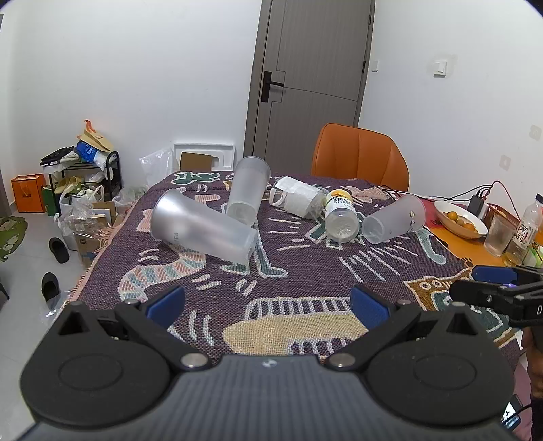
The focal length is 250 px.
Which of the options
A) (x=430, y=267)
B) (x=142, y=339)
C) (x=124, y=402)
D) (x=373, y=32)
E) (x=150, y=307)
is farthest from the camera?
(x=373, y=32)

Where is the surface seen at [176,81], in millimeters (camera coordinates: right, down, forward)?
(-658, -1030, 1496)

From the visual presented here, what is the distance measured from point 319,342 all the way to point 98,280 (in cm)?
30.2

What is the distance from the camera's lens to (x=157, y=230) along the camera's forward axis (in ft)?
1.13

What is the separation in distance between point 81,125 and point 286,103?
1.64 meters

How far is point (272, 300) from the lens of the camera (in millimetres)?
312

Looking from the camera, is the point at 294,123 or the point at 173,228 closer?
the point at 173,228

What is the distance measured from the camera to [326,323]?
288 mm

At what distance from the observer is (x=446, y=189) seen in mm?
1016

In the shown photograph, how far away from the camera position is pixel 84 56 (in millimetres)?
1189

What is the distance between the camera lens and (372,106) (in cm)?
160.5

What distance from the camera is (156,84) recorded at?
4.843 ft

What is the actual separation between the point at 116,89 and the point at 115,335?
2.01 meters

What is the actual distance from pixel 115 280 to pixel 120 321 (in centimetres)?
27.0

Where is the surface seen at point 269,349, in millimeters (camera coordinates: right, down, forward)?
(1, 132, 249)

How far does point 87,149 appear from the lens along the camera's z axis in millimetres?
1413

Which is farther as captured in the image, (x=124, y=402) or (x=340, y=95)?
(x=340, y=95)
